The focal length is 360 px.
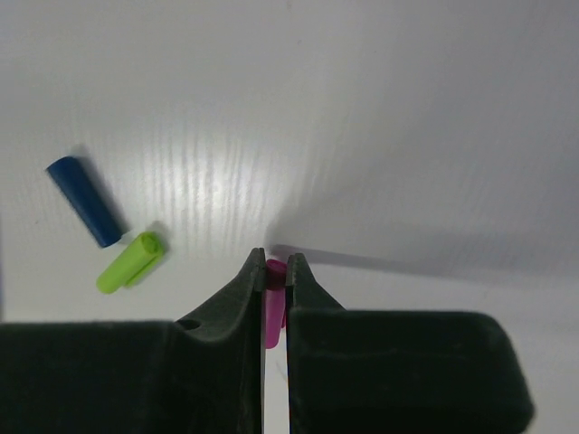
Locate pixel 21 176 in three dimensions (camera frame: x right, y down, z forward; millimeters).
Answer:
(-125, -17, 160)

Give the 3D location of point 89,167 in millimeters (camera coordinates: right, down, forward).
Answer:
(-89, -20, 152)

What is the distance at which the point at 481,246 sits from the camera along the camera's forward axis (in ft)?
0.456

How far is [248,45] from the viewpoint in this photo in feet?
0.395

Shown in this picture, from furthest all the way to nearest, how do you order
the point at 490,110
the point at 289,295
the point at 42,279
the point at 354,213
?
the point at 42,279 > the point at 354,213 > the point at 490,110 > the point at 289,295

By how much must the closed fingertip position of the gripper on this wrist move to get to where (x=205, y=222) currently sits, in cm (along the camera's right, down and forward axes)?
(-3.6, -1.3, 0.5)

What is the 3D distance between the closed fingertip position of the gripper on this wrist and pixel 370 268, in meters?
0.035

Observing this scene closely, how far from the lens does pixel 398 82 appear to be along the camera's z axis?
0.118 meters

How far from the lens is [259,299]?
9.2cm

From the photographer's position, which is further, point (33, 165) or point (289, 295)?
point (33, 165)

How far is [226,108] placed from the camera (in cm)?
13.1

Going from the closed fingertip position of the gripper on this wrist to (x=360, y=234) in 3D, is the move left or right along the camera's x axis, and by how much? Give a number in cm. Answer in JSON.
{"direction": "right", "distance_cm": 2.9}

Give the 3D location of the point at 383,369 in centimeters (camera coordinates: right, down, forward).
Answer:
(0.8, 1.4, 3.1)

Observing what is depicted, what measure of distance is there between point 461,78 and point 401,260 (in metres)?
0.072

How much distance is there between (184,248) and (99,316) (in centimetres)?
7.6

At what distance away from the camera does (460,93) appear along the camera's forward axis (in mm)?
116

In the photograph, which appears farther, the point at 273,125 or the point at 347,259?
the point at 347,259

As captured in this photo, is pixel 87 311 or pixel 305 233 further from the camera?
pixel 87 311

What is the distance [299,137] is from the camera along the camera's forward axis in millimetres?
132

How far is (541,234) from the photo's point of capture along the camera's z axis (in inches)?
5.24

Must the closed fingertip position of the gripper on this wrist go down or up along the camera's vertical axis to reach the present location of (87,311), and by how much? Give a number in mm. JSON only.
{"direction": "down", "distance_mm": 36}

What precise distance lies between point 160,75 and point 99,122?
0.115 feet

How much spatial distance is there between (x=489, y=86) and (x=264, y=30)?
0.076 m

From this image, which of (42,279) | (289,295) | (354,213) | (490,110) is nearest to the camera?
(289,295)

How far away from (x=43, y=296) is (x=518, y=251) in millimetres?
235

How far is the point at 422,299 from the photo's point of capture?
6.08 inches

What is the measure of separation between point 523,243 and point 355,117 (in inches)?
3.20
